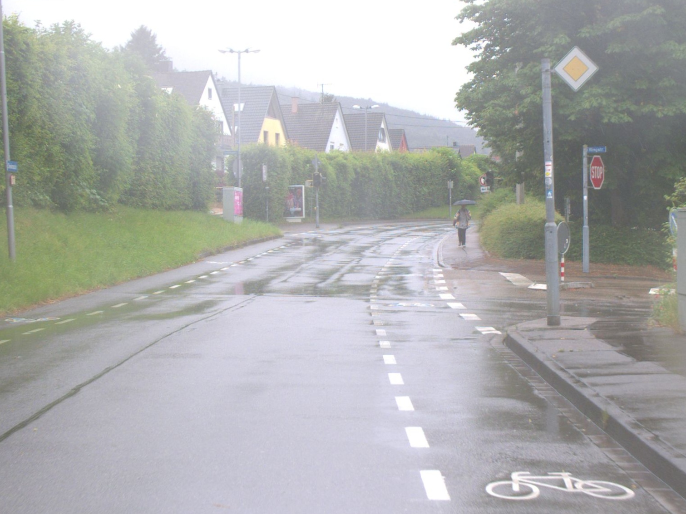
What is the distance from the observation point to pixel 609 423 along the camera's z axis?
1112 cm

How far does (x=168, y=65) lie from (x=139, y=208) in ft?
19.0

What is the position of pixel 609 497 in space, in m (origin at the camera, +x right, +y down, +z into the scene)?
(1.44, 1.29, 8.44)

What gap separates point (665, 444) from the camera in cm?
985

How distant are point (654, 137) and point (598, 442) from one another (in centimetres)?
3359

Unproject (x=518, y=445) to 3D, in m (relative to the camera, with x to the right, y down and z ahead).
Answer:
(1.17, 1.25, 10.39)

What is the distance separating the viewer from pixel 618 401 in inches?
455

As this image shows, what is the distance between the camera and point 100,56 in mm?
44728

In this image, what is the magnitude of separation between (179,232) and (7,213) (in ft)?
47.3

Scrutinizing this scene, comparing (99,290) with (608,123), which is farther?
(608,123)

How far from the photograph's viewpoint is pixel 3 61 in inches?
1350

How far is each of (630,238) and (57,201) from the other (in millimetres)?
15913

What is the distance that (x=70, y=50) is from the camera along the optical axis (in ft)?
132

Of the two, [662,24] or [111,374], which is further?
[662,24]

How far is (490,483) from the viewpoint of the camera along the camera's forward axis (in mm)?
8907

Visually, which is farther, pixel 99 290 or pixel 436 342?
pixel 99 290

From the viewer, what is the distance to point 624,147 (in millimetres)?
43548

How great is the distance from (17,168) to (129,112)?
12.8 metres

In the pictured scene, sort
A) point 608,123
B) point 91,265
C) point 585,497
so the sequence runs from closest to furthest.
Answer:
point 585,497 < point 91,265 < point 608,123

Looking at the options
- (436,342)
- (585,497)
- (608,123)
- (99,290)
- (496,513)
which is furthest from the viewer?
(608,123)

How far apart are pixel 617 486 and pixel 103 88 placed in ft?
125

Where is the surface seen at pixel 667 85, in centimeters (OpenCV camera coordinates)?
(864, -454, 4167)

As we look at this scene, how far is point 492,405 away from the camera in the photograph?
12.7m
